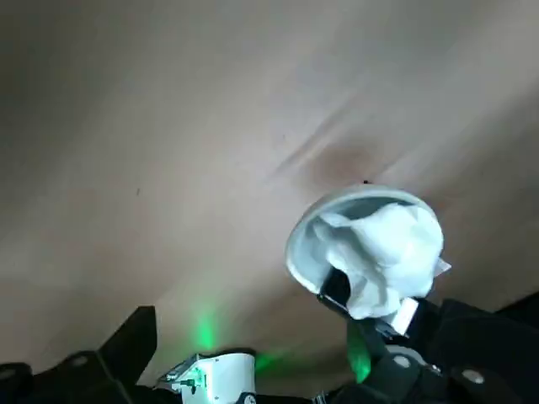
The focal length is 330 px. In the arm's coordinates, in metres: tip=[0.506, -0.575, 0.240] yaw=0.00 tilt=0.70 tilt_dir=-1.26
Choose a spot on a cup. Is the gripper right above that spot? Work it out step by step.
Cup: at (307, 244)
Where the gripper would land: (203, 90)
Offset right in the picture ≈ 0.058 m
Offset up in the picture ≈ -0.061 m
Picture right, in the arm's axes = (cos(yaw), sin(yaw)) = (cos(0.00), sin(0.00)) = (1.000, 0.000)
Picture up, in the arm's axes = (-sin(yaw), cos(yaw)) = (0.000, 1.000)
Move = offset right × picture right + offset up × picture up = 0.058 × (1.000, 0.000) + (-0.061) × (0.000, 1.000) = (0.058, -0.061) m
Target = tip + move = (0.506, -0.575) + (0.058, -0.061) = (0.564, -0.636) m
Length of the move = √(0.058² + (-0.061)²) = 0.084 m
Lined up (within 0.02 m)? 0.084 ≥ 0.02, so no
